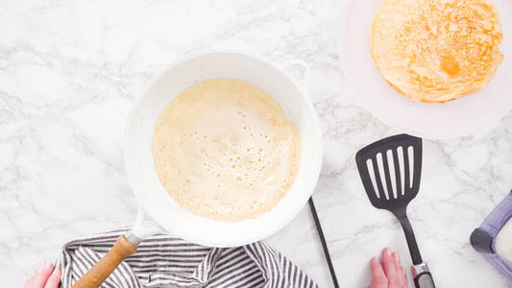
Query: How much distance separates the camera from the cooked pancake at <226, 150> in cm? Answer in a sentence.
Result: Looking through the camera, the cooked pancake at <226, 150> is about 79.7cm away.
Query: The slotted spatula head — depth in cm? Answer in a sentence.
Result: Seen from the camera, the slotted spatula head lies at a depth of 86.6cm.
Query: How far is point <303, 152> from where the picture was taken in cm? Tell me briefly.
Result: Point <303, 152> has a depth from the camera of 78.3cm.
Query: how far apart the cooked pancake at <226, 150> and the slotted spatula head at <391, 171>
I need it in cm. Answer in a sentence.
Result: Measured in 3D, the distance from the cooked pancake at <226, 150> to the slotted spatula head at <391, 171> is 25.7cm.
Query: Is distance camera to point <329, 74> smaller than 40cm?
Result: Nope
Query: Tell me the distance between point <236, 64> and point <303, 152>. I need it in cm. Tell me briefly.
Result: The real-world distance between point <236, 64> and point <303, 152> is approximately 14.8cm.
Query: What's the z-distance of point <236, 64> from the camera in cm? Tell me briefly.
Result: In this image, the depth of point <236, 64> is roughly 76.0cm.
